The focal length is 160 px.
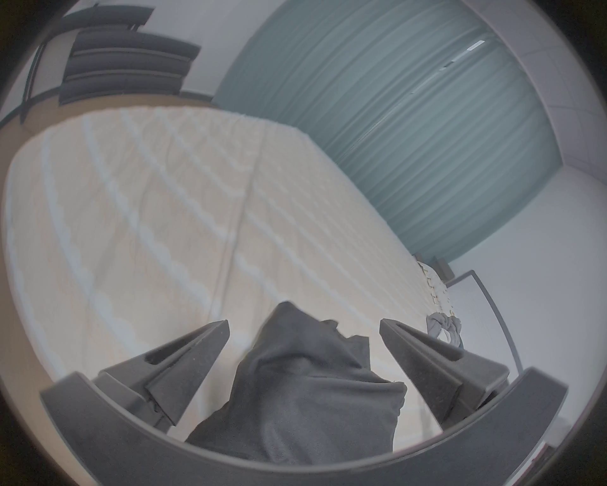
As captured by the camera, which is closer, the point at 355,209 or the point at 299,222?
the point at 299,222

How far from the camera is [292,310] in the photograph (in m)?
0.190

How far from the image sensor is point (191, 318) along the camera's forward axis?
12.5 cm

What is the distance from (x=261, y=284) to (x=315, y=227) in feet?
0.692

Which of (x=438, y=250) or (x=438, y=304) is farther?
(x=438, y=250)

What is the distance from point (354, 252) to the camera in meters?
0.454

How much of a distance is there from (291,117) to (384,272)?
1.564 meters

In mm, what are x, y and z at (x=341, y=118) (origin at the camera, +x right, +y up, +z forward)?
(337, 1098, 1210)

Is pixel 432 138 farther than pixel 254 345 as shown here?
Yes

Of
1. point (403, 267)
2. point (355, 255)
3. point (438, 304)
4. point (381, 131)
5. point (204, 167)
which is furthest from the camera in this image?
point (381, 131)

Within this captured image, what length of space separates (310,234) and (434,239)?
5.910 feet

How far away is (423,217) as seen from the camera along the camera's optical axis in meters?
1.405

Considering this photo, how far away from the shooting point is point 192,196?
19.7 cm

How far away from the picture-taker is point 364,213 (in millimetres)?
820

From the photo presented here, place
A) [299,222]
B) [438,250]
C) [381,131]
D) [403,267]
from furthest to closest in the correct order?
[438,250] → [381,131] → [403,267] → [299,222]

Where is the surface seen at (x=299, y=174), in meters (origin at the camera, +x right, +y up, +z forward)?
(-0.012, 0.217, 0.497)

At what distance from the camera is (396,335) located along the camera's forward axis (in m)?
0.068

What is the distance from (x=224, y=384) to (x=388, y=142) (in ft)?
5.547

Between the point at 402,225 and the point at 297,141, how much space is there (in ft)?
4.387

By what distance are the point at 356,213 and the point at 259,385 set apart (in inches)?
27.89

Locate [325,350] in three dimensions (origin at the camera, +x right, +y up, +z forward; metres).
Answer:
(0.027, -0.131, 0.178)

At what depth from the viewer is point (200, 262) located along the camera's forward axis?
0.529 feet

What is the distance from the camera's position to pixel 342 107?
1157mm
